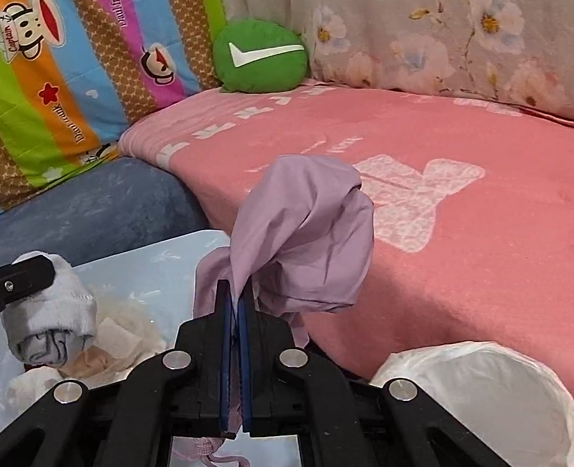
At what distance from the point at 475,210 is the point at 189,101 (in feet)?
3.312

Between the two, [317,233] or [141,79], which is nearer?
[317,233]

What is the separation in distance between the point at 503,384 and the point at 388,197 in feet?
1.051

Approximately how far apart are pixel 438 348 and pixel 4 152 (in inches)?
43.90

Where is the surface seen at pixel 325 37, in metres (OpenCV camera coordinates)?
(0.148, -0.646, 1.027)

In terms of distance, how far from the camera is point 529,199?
1.470 ft

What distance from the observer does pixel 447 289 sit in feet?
1.188

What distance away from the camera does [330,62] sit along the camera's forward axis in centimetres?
109.7

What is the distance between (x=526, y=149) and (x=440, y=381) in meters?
0.502

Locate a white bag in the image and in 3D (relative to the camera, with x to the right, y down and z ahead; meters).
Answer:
[486,398], at (0.247, 0.199, 0.335)

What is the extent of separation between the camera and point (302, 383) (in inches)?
2.97

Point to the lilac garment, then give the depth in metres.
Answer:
(306, 235), 0.135 metres

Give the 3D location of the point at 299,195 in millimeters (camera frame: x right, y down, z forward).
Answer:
(5, -15, 133)

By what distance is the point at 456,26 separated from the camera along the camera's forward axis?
710mm

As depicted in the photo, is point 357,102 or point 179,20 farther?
point 179,20

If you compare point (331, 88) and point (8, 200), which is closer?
point (8, 200)

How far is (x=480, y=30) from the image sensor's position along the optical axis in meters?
0.665

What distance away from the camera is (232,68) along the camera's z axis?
115.3 centimetres

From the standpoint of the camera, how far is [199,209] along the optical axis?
34.39 inches
